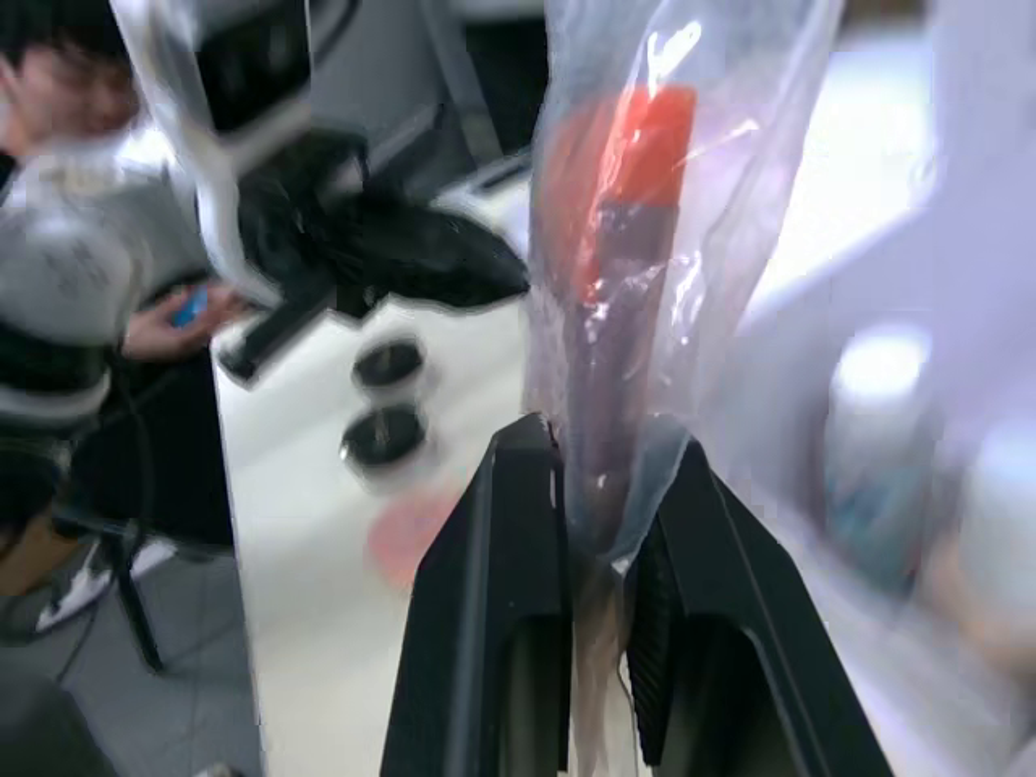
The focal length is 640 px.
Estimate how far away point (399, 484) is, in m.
0.397
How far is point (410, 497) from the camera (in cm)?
38.7
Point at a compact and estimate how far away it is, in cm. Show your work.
Position in the image: (386, 436)
Edges: (342, 453), (422, 423)
Apparent span = sqrt((422 - 342)^2 + (453 - 423)^2) = 85 px
Physical span: about 5.4 cm
Distance = focal length * physical span / apparent span = 640 * 5.4 / 85 = 40.7 cm
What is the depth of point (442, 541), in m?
0.065
